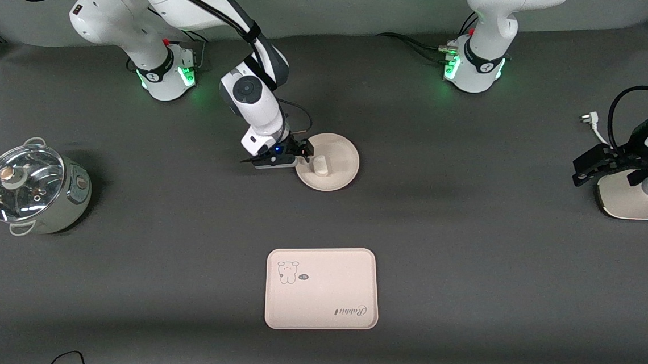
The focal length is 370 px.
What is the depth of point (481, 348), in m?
0.95
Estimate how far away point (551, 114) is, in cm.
118.3
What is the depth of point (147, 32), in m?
1.06
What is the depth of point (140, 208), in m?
1.13
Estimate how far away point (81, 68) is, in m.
1.34
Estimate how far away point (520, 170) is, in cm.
112.0
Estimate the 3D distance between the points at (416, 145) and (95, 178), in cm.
101.9
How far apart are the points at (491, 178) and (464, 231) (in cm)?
19.6
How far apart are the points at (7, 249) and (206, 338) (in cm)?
67.7
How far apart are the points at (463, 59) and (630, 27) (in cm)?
66.5
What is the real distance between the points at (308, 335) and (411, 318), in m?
0.28
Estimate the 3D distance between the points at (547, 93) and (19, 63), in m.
1.85
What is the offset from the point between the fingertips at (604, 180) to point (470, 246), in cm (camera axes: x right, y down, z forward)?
-4.4, 16.0, 42.1
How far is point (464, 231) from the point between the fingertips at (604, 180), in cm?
45.5
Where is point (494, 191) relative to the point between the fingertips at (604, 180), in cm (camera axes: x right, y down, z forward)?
4.8, 0.1, 47.4
